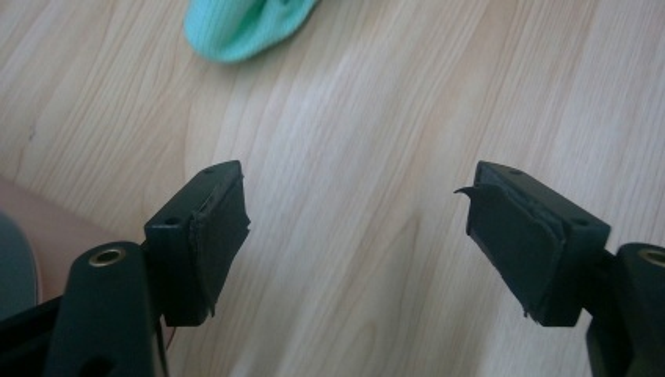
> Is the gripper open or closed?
The gripper is open.
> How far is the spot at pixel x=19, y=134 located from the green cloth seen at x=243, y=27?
15.8 cm
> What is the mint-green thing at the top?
It looks like a piece of textured cloth.
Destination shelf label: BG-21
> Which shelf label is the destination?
The destination shelf label is BG-21.
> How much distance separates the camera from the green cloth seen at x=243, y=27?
17.0 cm
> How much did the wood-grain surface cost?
Can't tell from the photo.
